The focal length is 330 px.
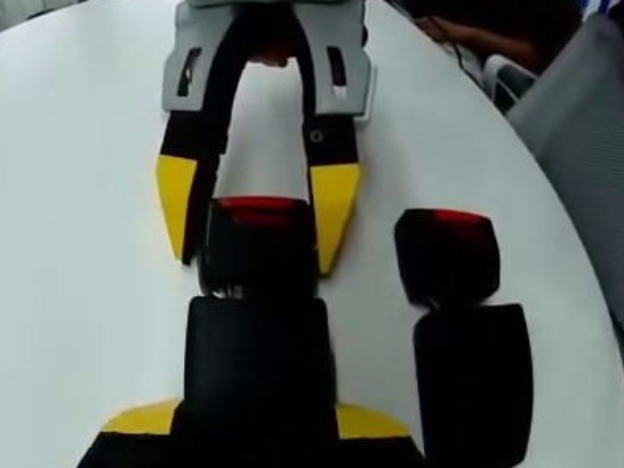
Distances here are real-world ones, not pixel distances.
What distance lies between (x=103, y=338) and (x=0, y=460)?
0.288ft

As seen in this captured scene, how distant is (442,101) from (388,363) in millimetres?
241

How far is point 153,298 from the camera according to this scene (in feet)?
0.448

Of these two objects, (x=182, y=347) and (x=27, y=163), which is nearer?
(x=182, y=347)

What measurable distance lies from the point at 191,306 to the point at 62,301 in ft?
0.245

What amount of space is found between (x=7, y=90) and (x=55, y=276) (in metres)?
0.292

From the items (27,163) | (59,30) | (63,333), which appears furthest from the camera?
(59,30)

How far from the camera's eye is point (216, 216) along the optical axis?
0.135m

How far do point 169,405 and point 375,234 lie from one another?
12.9cm

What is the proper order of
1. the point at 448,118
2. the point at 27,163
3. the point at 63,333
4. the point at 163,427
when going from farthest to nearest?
1. the point at 448,118
2. the point at 27,163
3. the point at 63,333
4. the point at 163,427

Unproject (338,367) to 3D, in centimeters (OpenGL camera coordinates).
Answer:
(1.2, -5.6, -13.3)

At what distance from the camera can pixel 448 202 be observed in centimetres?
20.0

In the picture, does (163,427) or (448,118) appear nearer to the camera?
(163,427)

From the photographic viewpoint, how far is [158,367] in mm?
120

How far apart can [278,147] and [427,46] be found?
0.300 m

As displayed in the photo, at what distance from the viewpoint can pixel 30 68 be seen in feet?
0.842

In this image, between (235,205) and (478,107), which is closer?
(235,205)

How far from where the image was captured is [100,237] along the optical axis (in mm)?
149

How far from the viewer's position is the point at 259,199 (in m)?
0.144

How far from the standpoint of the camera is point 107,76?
0.242m

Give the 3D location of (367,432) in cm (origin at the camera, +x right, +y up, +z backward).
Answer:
(1.8, -5.6, -8.3)

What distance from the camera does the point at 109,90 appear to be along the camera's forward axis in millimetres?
227

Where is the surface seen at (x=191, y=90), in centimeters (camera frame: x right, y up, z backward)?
(-5.4, 6.8, -13.8)
